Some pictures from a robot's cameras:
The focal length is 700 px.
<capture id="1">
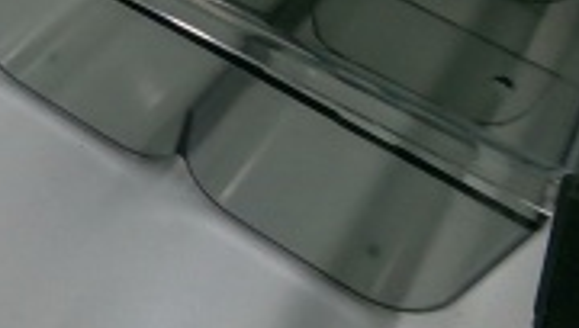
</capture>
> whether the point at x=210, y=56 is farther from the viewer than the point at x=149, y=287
no
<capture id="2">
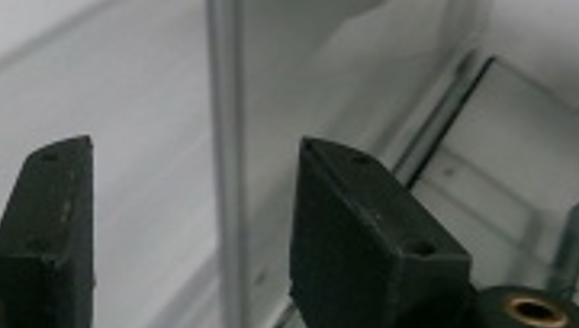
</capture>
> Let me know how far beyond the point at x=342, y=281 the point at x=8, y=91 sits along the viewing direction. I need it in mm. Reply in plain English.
140 millimeters.
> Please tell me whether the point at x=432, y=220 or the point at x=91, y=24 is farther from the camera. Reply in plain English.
I'd go with the point at x=91, y=24.
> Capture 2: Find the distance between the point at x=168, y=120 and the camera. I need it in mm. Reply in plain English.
About 253 millimeters from the camera.
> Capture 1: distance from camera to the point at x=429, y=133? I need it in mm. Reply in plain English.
About 119 millimeters.
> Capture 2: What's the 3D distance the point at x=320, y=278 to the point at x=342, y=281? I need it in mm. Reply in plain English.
approx 7 millimeters
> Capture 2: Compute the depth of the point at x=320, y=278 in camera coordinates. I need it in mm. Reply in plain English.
Estimated at 96 millimeters.
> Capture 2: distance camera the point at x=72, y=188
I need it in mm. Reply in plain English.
The point at x=72, y=188 sits about 86 millimeters away.
